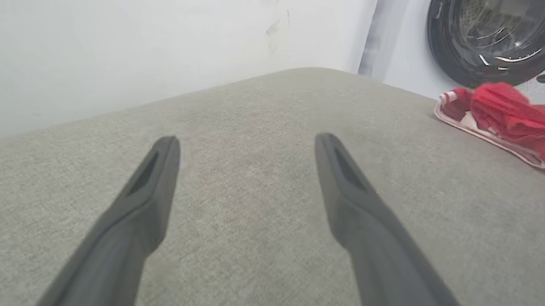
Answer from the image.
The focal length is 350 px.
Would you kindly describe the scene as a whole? Two dark gripper fingers extend from the bottom of the view over a mostly bare, speckled grey surface, with a white wall behind it. At the right, a crumpled red cloth with white edging lies in front of a white machine with a round, dark-rimmed glass door.
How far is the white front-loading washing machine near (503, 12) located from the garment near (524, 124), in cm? 81.8
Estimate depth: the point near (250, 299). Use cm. 16.7
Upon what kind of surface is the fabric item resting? A flat, speckled grey surface
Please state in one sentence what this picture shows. The picture shows a red cloth with white edging lying on a grey surface near a white front-loading washing machine, with two dark gripper fingers in the foreground.
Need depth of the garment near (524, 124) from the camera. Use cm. 36.1
